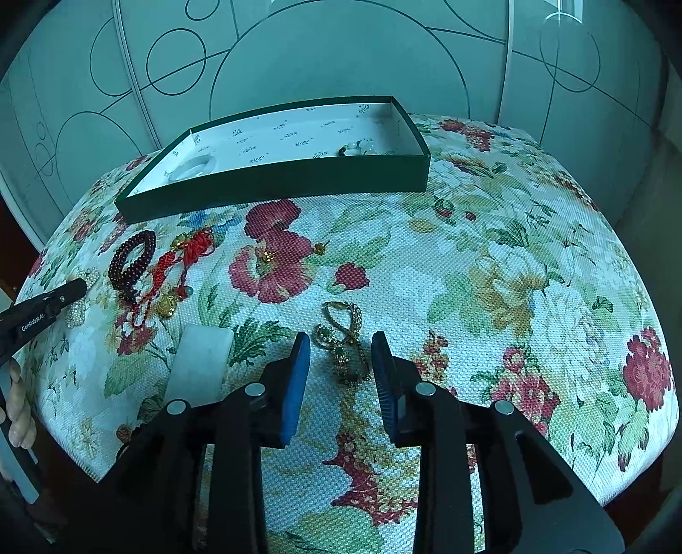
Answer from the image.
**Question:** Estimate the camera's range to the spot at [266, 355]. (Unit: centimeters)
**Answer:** 13

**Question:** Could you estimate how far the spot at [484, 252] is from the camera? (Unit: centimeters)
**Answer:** 16

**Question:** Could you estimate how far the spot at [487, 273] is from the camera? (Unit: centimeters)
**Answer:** 15

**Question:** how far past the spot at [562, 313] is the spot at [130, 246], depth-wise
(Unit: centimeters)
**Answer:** 7

